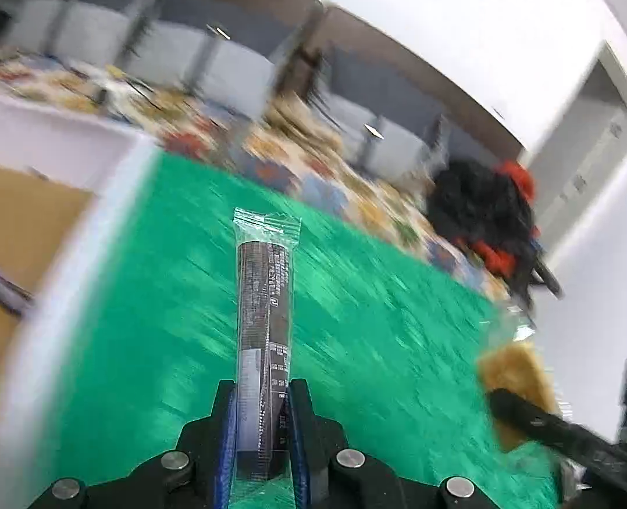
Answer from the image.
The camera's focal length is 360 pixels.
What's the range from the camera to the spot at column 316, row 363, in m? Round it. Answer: 0.40 m
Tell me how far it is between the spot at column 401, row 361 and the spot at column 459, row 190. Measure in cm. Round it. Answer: 106 cm
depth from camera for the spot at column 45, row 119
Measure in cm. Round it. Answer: 34 cm
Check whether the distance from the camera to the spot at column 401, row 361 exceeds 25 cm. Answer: yes
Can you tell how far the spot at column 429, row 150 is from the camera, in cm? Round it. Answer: 148 cm
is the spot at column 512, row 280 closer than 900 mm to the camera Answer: no
